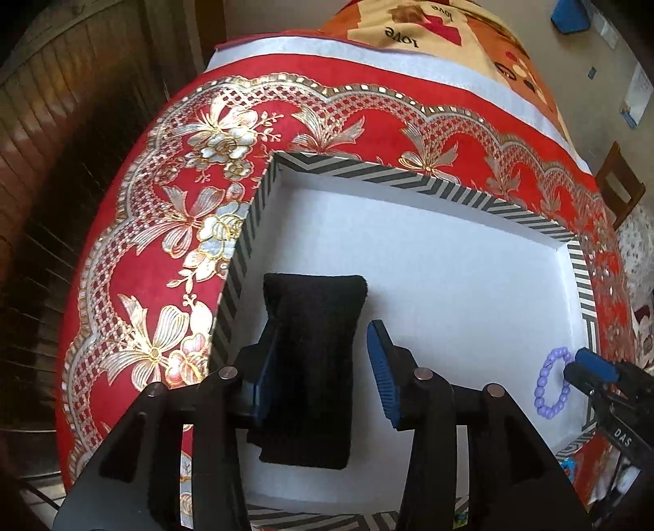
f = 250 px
Tell me which of the spot at pixel (225, 470) and the spot at pixel (318, 120) sits nearer to the lens.
spot at pixel (225, 470)
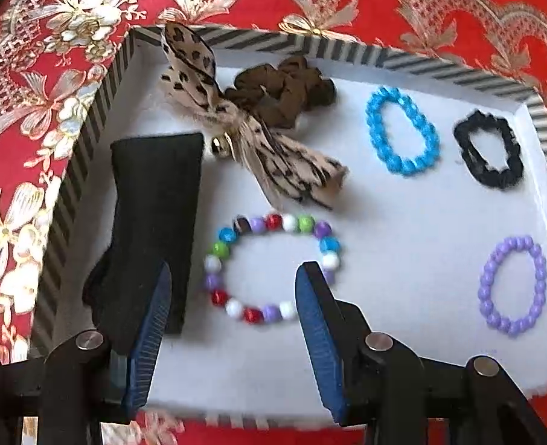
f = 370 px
Tell me which of the spot at pixel (143, 393) and the spot at pixel (285, 263) sits nearer to the lens.
spot at pixel (143, 393)
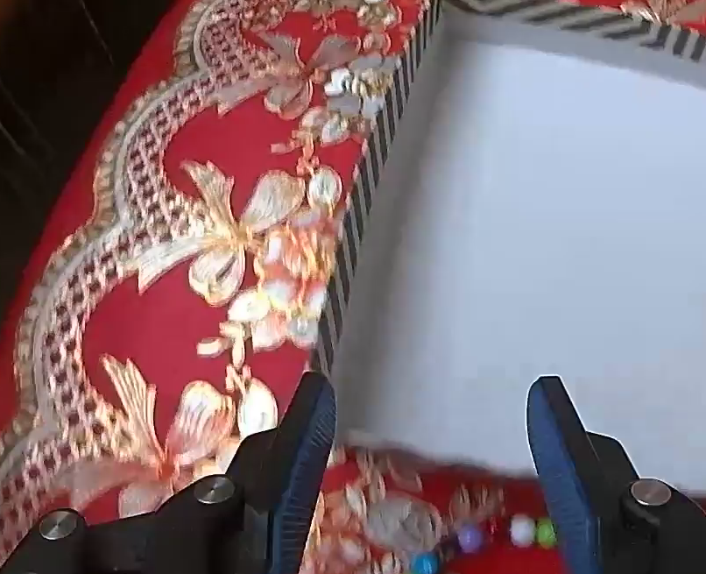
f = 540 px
Tell me which of the spot at pixel (328, 287) and the spot at pixel (163, 276) sits nearer to the lens.
spot at pixel (328, 287)
